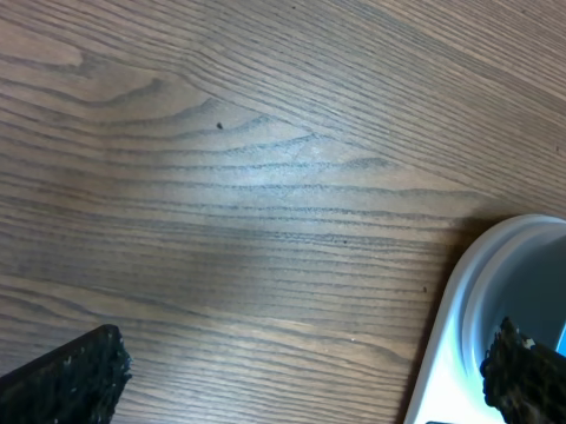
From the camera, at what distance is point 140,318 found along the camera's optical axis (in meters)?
0.223

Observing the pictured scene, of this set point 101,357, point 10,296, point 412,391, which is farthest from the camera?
point 412,391

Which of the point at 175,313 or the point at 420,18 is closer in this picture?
the point at 175,313

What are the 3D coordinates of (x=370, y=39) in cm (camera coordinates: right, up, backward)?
(5.7, 11.2, -24.3)

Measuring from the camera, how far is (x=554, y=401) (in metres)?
0.070

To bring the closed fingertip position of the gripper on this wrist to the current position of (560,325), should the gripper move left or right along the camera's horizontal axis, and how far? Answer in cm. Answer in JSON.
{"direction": "right", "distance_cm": 12.5}

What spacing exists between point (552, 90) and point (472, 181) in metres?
0.104

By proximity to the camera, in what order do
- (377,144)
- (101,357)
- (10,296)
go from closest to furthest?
(101,357), (10,296), (377,144)

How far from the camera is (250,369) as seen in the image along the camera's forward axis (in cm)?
24.0

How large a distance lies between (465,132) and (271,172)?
14.5 cm

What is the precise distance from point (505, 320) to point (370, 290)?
0.273 feet

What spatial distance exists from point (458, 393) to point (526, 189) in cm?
16.2

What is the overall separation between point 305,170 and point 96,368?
17.3 centimetres

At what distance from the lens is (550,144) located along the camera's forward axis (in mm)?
285

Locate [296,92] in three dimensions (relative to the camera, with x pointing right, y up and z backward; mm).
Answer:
(9, 73, -234)

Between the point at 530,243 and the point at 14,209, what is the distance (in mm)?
300

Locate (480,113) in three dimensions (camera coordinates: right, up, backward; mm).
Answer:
(144, 72, -267)

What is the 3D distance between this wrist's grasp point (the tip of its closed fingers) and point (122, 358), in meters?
0.048

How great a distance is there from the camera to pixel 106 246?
216 millimetres

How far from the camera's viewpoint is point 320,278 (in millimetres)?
247

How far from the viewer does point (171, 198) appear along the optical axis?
0.222 m

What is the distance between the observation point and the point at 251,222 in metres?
0.234

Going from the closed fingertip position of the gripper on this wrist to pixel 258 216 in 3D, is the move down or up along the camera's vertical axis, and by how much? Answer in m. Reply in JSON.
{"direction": "up", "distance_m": 0.031}

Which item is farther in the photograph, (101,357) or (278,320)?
(278,320)

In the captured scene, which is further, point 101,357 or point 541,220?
point 541,220

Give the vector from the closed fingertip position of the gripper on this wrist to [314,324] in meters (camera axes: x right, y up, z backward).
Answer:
(0.014, -0.039, -0.153)

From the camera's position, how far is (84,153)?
210 mm
